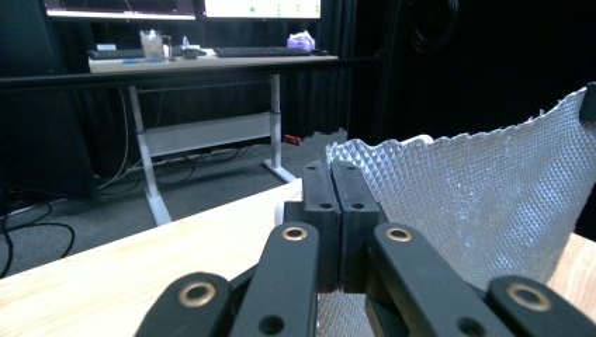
Q: How far does the camera sit from the quilted cloth located at 480,197? No need to be exact.
A: The quilted cloth located at 480,197 sits about 0.2 m away.
Q: Length of the straight line joining point 26,54 and the quilted cloth located at 480,197? No need to be exact.
A: Around 1.5 m.
Q: is point 75,186 closer than 0.9 m to the camera
True or false?
A: False.
Q: Please determine how far apart point 425,47 and point 62,156 are. No need to be exact.
A: It's about 1.7 m.
